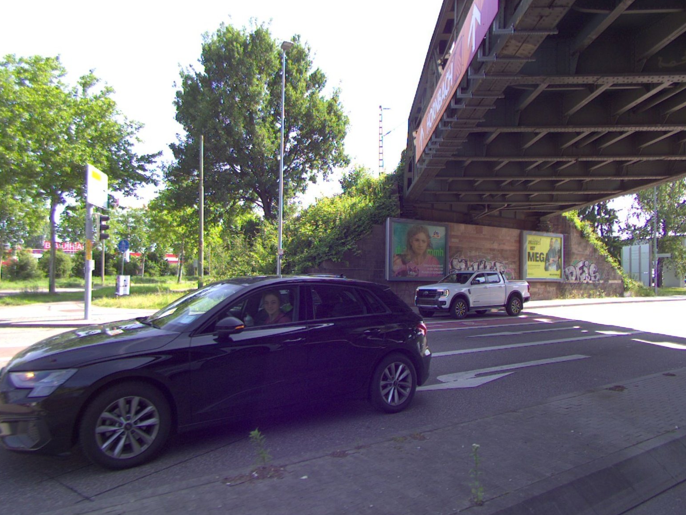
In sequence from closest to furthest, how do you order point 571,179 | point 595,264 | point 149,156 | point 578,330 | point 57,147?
point 578,330
point 571,179
point 57,147
point 149,156
point 595,264

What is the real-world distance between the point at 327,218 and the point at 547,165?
30.7 feet

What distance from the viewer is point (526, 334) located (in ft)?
35.0

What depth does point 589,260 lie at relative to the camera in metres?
30.4

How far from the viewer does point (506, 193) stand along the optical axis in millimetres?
22998

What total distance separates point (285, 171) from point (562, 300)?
59.5ft

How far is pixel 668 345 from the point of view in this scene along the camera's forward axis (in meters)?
9.13

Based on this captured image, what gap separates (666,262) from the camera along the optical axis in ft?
166

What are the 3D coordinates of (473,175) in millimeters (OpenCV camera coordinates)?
(5047, -3045, 17266)

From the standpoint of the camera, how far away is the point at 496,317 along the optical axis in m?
15.3

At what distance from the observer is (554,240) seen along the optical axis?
27697 millimetres

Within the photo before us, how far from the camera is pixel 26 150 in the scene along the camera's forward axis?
19210 mm

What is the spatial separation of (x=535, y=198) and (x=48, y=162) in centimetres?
2376

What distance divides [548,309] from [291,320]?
18312 mm

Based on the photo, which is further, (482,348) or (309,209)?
(309,209)

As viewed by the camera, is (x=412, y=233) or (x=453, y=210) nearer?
(x=412, y=233)

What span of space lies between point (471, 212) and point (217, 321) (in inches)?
978

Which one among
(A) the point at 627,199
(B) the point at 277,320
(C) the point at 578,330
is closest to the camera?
(B) the point at 277,320

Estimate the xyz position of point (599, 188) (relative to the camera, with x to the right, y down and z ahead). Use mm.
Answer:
(11297, -2939, 19886)

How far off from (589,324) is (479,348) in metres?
6.44

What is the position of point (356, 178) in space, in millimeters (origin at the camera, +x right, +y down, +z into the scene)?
(749, -4426, 25577)

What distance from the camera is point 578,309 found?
62.1 feet
